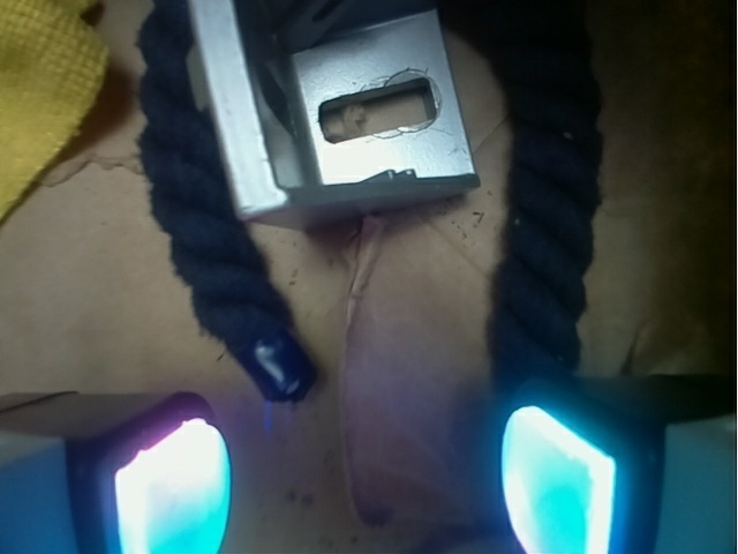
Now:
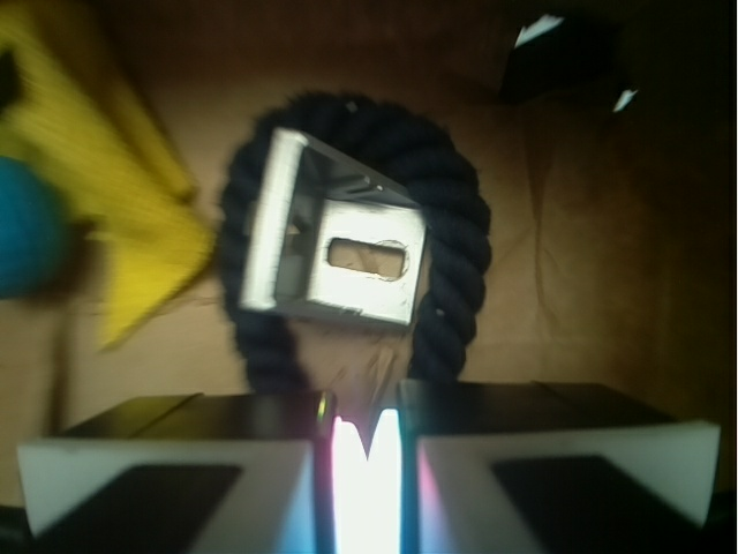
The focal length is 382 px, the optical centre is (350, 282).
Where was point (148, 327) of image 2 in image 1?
[33, 204]
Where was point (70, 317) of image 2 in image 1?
out of view
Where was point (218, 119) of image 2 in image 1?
out of view
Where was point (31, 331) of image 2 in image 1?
out of view
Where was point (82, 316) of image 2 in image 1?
out of view
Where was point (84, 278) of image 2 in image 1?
out of view
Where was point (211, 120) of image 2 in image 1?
out of view
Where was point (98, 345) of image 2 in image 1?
out of view
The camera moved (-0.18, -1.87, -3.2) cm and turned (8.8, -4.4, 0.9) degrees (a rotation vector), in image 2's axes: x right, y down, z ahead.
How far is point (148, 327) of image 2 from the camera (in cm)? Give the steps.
Same point in image 1: (33, 204)
Lens distortion: too large to triangulate
Estimated depth ≈ 12.5 cm
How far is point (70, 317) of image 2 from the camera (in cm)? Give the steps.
Same point in image 1: out of view, so can't triangulate
Estimated depth ≈ 12.3 cm
